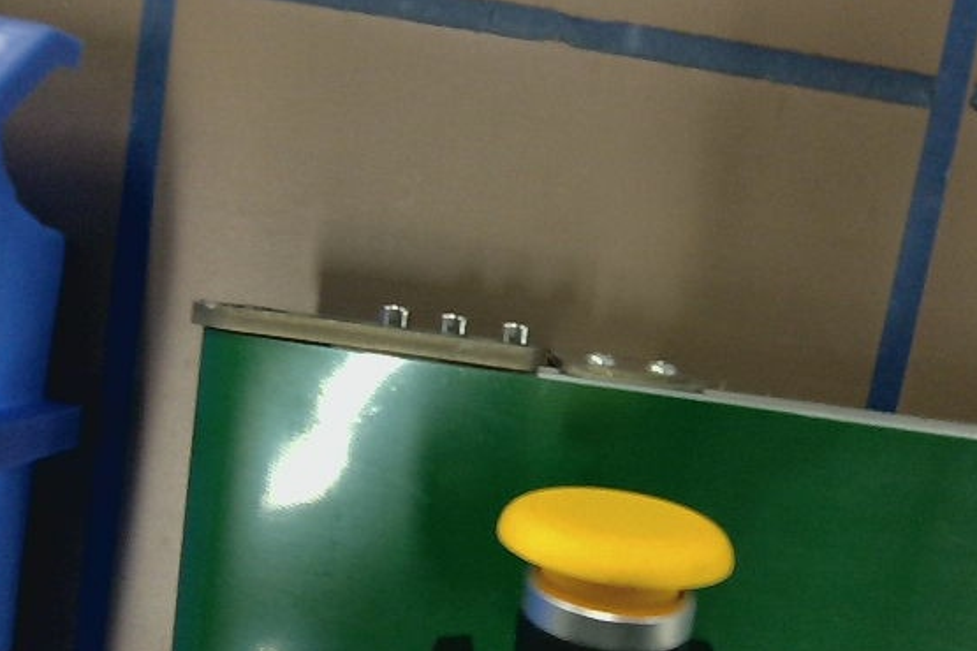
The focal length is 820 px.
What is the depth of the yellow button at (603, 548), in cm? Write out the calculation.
Physical span ≈ 4.2 cm
Opposite edges: (499, 527), (728, 573)
Span in pixels = √((728 - 499)² + (573 - 527)²) = 234 px
Depth = focal length · physical span / span in pixels = 820 · 4.2 / 234 = 14.7 cm
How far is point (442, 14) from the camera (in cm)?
24.5
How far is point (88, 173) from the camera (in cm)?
25.0
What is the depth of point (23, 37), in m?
0.20
